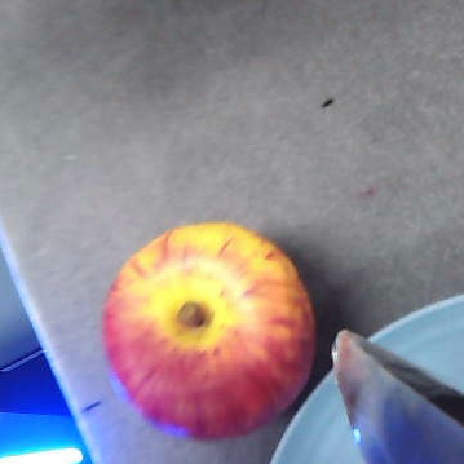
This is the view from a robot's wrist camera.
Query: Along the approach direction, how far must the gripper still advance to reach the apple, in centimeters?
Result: 4.0
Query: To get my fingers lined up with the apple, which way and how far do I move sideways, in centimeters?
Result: right: 1.7
